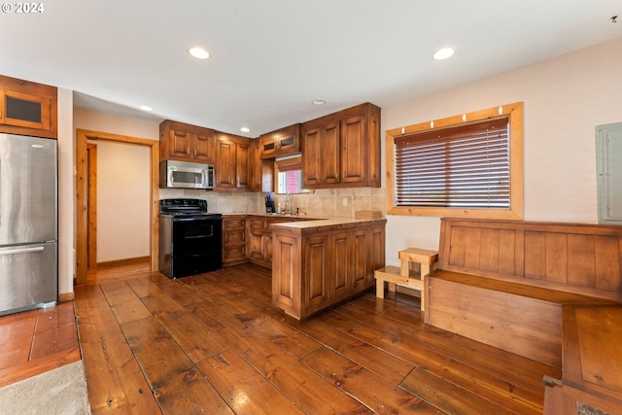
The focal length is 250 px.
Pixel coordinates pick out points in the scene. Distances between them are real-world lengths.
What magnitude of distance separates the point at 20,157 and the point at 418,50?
157 inches

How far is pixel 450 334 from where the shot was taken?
222cm

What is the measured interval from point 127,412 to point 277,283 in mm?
1482

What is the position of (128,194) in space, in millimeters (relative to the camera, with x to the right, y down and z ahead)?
(-3511, -243, 4789)

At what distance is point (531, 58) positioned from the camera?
2.28 metres

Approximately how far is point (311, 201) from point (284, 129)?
1.35m

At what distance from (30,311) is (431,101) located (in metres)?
5.04

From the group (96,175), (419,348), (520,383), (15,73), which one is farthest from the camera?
(96,175)

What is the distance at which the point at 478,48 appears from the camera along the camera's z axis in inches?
82.4

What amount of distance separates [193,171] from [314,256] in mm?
2876

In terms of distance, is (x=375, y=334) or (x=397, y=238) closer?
(x=375, y=334)

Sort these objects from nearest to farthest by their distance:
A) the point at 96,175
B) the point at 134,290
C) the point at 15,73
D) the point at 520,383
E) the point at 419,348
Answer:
the point at 520,383, the point at 419,348, the point at 15,73, the point at 134,290, the point at 96,175

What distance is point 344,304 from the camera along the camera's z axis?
9.41 feet

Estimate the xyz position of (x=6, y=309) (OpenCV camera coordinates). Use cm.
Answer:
(-308, 103, 252)

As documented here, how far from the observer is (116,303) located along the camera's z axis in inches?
112

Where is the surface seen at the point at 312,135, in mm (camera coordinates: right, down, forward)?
(23, -1136, 3926)

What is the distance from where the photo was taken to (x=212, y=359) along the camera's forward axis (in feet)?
6.12

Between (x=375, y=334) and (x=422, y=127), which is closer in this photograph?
(x=375, y=334)

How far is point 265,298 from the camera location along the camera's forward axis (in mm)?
3039

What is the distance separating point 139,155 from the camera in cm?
487

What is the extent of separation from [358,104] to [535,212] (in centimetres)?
228

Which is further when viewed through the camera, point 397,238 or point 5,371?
point 397,238

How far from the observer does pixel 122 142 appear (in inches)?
154
